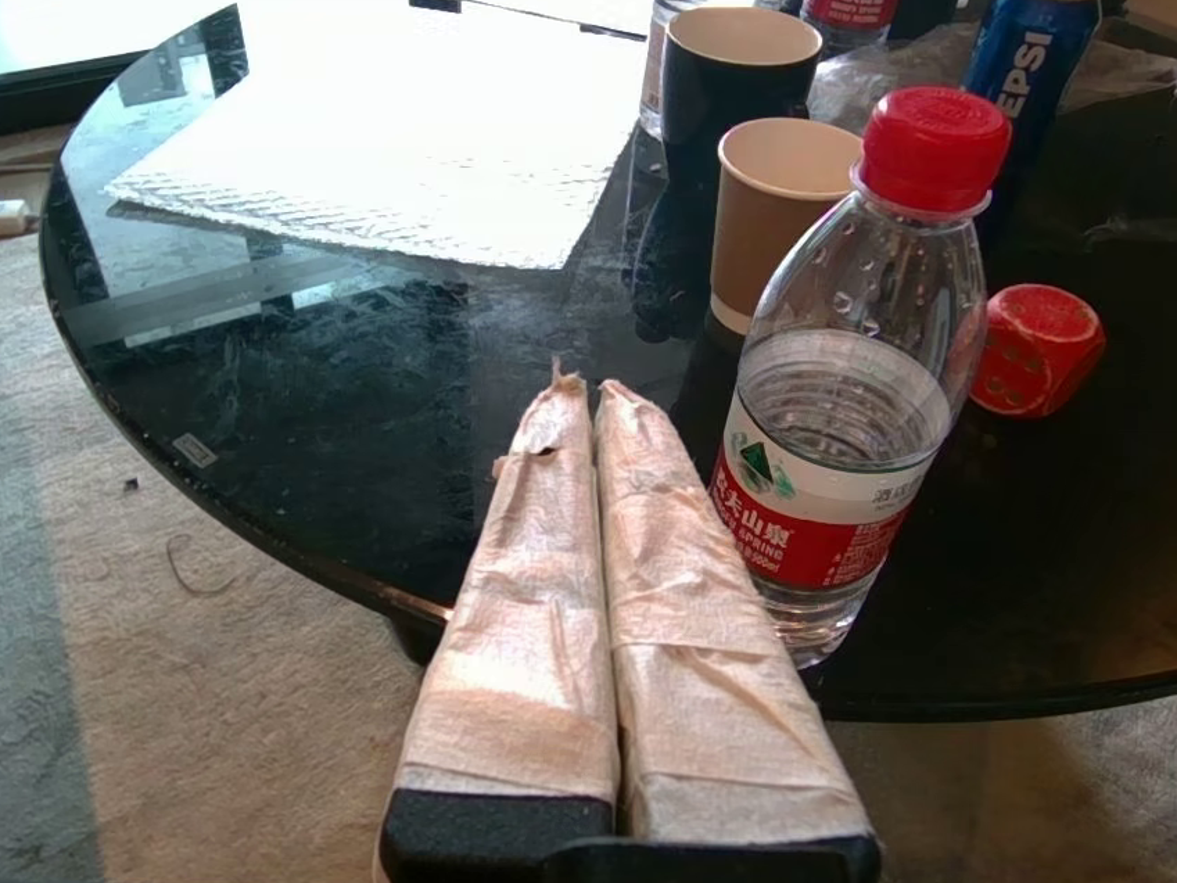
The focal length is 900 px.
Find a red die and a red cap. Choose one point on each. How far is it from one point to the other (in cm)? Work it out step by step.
Red die: pixel (1048, 338), depth ≈ 41.5 cm
Red cap: pixel (937, 130), depth ≈ 20.5 cm
Difference across the image ≈ 15.6 cm
Depth difference = 41.5 − 20.5 = 21.0 cm
Straight-line distance = √(difference across the image² + depth difference²) = √(15.6² + 21.0²) = 26.2 cm
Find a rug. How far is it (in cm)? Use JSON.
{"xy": [124, 703], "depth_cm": 82.0}
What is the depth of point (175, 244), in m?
0.544
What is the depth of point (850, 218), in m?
0.232
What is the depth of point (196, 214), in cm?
56.6
